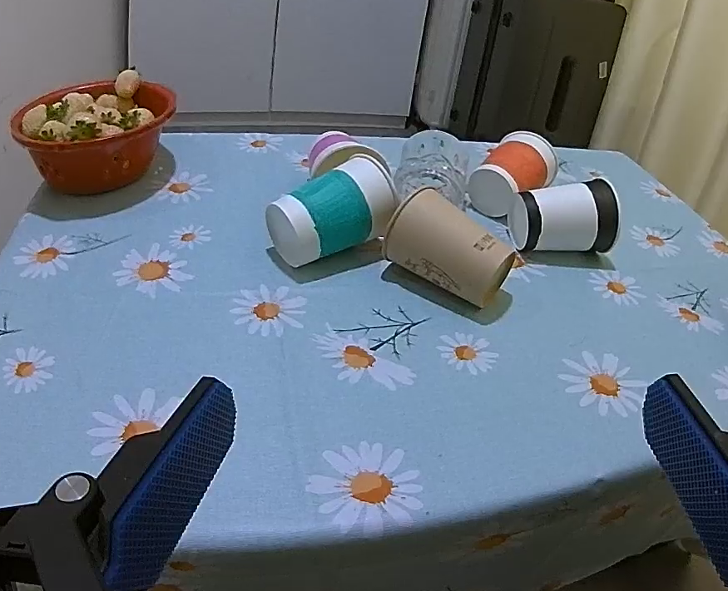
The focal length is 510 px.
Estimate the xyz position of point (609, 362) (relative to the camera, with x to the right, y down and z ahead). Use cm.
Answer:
(18.0, 5.4, 35.1)

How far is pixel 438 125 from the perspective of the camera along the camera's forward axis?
162.5cm

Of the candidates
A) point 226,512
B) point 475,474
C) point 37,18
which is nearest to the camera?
point 226,512

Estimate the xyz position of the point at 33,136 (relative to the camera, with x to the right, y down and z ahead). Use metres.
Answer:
(-0.316, -0.135, 0.394)

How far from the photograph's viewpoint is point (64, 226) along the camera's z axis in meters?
0.413

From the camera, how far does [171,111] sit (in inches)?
18.13

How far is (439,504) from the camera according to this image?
0.842 feet

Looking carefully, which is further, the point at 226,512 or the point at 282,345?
the point at 282,345

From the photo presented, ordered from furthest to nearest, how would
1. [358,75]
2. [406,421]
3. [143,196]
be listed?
1. [358,75]
2. [143,196]
3. [406,421]

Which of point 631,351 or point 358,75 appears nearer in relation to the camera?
point 631,351

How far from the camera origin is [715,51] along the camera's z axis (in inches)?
35.50

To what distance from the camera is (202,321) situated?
0.349 meters

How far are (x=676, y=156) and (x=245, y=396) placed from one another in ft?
4.015

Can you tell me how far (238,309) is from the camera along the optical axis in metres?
0.363

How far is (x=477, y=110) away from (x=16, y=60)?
1.199 meters

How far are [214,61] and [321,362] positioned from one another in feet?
4.927

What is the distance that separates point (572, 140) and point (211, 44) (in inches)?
46.42

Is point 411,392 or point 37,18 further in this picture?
point 37,18

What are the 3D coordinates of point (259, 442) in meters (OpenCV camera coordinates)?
(-0.060, 0.083, 0.279)

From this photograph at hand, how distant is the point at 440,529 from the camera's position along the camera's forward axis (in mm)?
251

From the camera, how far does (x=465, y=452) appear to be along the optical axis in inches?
11.23

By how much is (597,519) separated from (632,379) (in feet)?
0.350

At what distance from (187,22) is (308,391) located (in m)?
1.527
